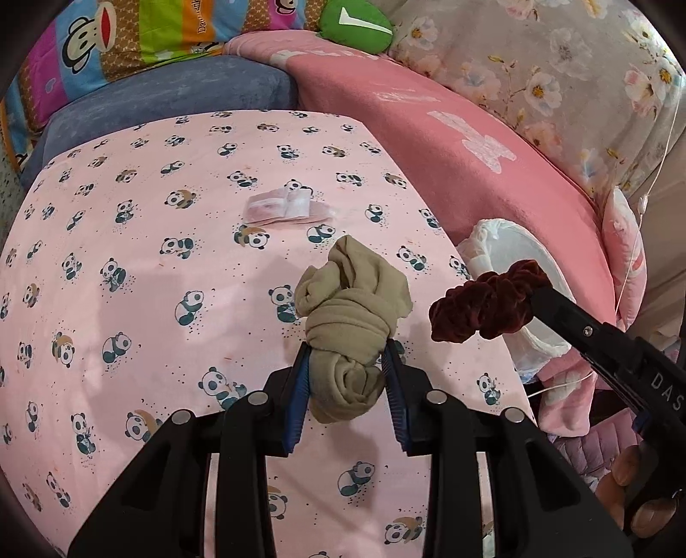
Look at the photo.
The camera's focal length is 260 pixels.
> Horizontally, relative to the pink panda cloth at (129, 241), is the knotted beige stocking left or right in the picture?
Right.
> If the fingers spread to 2 centimetres, is the knotted beige stocking narrow enough for them? Return a boolean.
False
> With respect to the knotted beige stocking, where is the pink panda cloth at (129, 241) in depth from the camera: closer or farther?
Farther.
